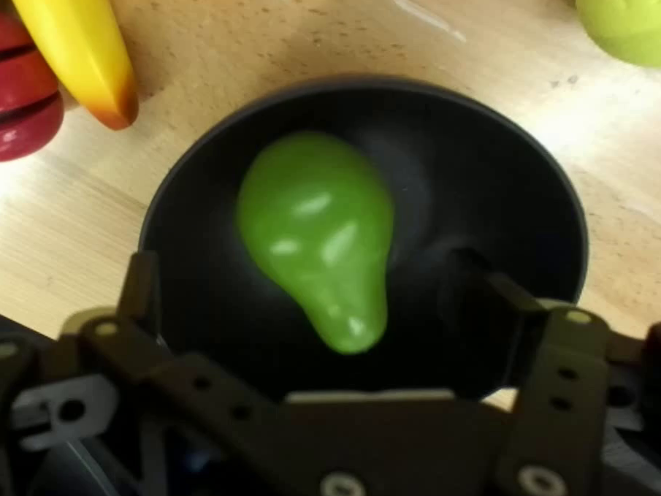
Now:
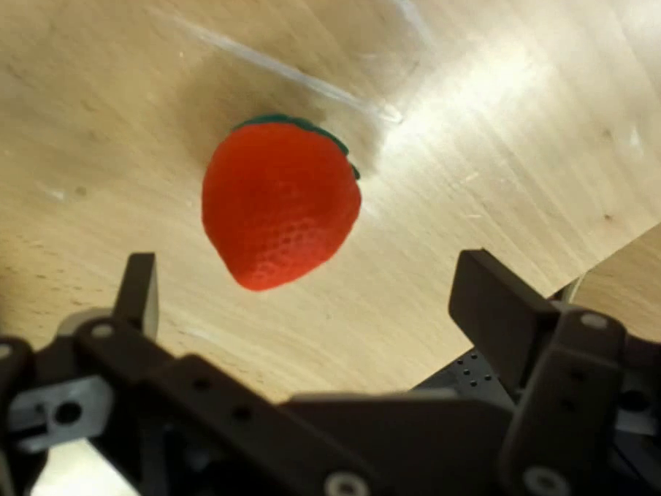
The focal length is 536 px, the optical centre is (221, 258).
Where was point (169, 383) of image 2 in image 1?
on the gripper
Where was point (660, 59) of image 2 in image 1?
out of view
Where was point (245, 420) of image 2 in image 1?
on the gripper
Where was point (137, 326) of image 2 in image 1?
on the gripper
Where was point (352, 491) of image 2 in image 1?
on the gripper
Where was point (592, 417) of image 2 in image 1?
on the gripper
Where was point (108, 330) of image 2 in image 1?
on the gripper
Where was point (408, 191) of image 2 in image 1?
out of view
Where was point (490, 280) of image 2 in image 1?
on the gripper
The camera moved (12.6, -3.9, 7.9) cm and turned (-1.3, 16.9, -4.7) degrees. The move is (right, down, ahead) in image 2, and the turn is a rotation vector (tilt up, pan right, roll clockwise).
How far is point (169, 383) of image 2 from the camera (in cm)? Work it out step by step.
Same point in image 1: it moves with the camera, so can't triangulate
Depth ≈ 8.7 cm
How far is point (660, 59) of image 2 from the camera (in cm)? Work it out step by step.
Same point in image 1: out of view, so can't triangulate
Depth ≈ 17.3 cm
